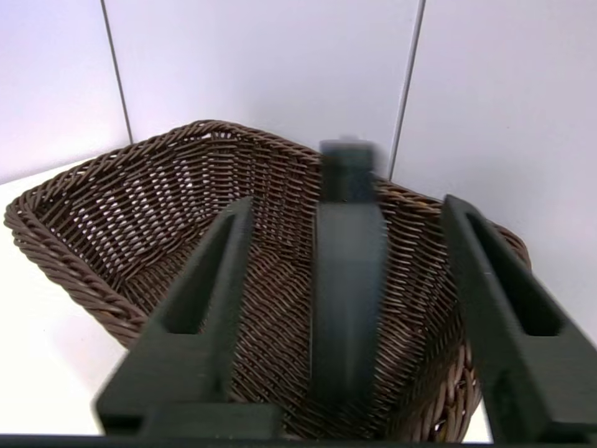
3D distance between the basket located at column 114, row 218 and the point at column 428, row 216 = 264 millimeters
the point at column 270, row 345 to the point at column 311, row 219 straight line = 112 millimeters
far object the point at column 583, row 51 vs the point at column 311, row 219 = the point at column 311, row 219
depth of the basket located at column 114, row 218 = 359 millimeters
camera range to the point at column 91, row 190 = 340 millimeters
